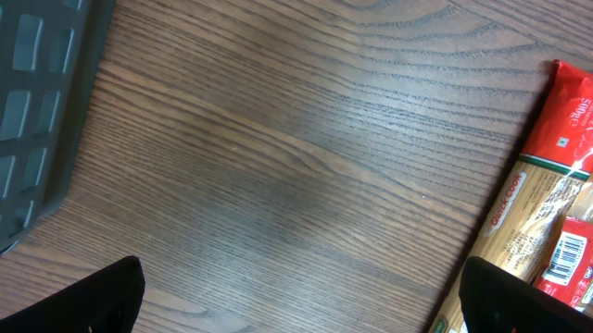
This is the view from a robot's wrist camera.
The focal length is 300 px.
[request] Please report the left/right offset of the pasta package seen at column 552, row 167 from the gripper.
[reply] 16.6 centimetres right
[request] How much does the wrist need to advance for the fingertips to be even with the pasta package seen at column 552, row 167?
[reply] roughly 10.3 centimetres
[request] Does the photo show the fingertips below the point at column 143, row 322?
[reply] no
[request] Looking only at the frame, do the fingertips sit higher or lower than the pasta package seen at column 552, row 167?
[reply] lower
